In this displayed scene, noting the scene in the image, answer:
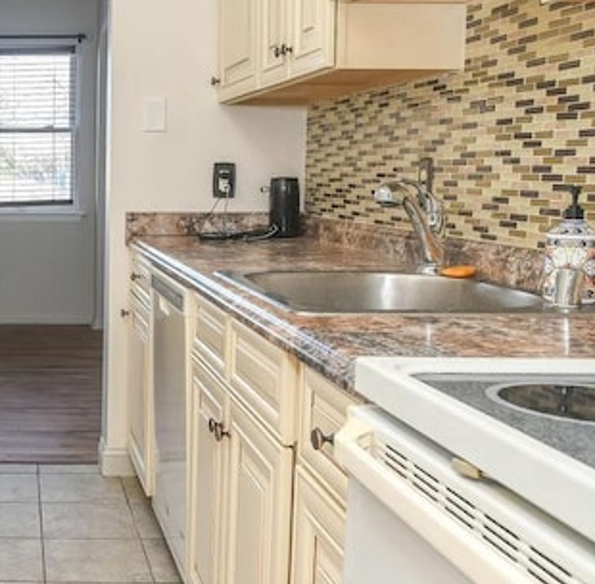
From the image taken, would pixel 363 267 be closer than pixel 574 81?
No

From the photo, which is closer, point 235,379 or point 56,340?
point 235,379

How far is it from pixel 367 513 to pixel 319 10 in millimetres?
1522

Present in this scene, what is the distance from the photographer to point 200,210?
3.24m

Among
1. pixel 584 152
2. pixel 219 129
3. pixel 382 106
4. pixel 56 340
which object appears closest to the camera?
pixel 584 152

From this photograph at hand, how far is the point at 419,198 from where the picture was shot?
226cm

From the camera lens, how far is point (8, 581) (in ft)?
7.83

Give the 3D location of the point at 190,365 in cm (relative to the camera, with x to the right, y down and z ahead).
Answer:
(-25, 17, 207)

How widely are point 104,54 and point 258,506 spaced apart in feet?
15.2

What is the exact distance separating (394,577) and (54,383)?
4.05 m

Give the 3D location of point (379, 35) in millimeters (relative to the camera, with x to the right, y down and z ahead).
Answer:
(188, -595, 2063)

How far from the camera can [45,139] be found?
6104 millimetres

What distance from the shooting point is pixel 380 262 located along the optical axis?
2399 mm

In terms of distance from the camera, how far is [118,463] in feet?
10.8

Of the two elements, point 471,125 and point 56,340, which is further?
point 56,340

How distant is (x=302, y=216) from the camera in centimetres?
322

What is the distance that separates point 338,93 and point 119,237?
98 cm

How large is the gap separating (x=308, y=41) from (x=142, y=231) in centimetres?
121

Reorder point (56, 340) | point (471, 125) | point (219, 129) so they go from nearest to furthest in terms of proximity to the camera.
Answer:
point (471, 125) < point (219, 129) < point (56, 340)

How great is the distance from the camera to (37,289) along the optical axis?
626cm

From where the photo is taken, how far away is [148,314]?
2751 mm

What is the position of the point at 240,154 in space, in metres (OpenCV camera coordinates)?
(-0.21, -0.50, 3.23)

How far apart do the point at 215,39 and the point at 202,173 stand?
0.48 metres
